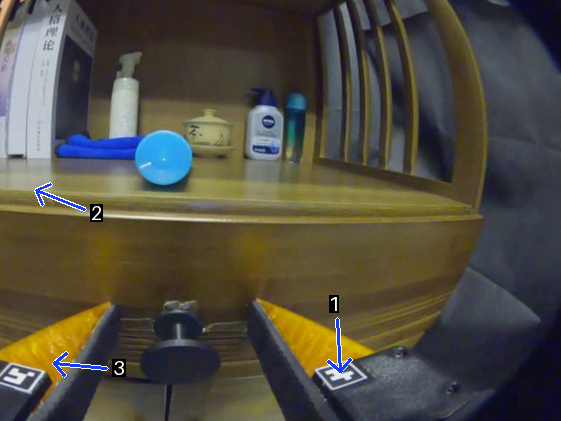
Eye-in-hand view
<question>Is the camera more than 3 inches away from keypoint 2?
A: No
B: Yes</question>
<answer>B</answer>
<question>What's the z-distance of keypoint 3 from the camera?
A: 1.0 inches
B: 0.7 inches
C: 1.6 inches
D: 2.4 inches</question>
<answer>D</answer>
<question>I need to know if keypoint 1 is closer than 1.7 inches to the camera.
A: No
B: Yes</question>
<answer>A</answer>
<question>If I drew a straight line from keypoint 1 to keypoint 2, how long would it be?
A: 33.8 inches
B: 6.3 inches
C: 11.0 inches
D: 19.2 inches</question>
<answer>B</answer>
